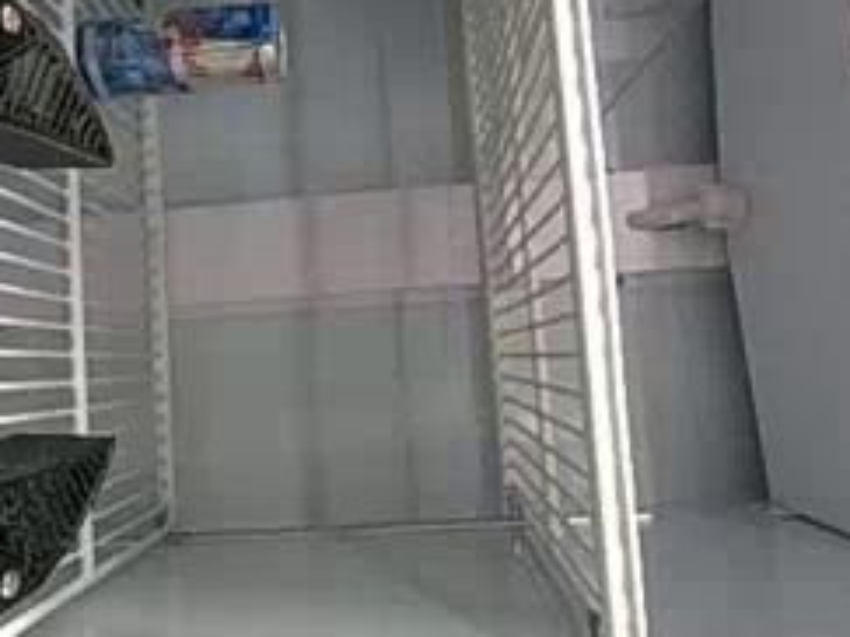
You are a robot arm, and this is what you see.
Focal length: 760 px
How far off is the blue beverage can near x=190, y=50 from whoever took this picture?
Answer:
48.7 cm
